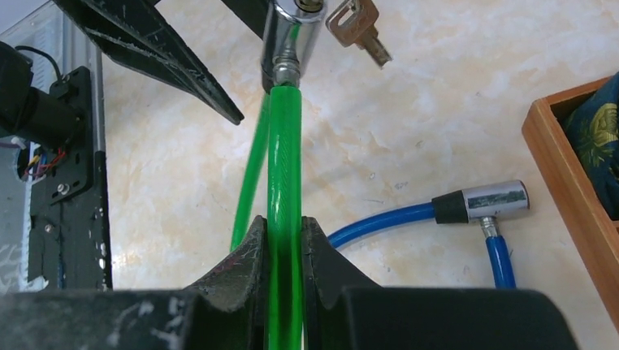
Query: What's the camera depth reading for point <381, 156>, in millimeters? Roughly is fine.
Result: 303
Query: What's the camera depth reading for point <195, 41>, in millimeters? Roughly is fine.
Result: 438
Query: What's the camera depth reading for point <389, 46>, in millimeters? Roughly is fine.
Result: 335
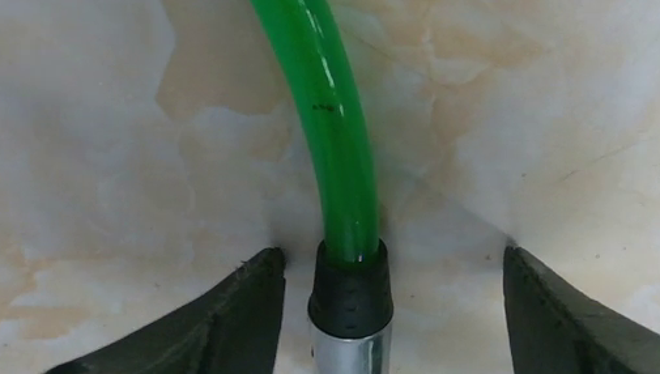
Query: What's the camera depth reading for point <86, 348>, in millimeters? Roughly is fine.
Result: 191
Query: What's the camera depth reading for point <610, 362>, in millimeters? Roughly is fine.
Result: 77
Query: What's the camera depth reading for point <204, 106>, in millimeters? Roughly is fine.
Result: 128
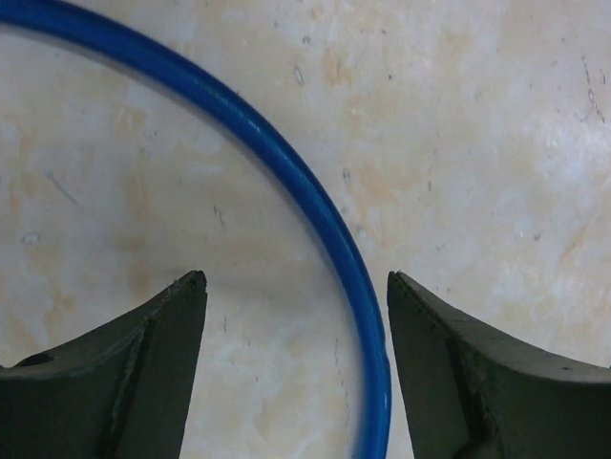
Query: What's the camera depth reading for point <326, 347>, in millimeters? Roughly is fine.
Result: 188
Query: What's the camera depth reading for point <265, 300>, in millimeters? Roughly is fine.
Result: 175
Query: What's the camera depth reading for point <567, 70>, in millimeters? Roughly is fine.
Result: 178
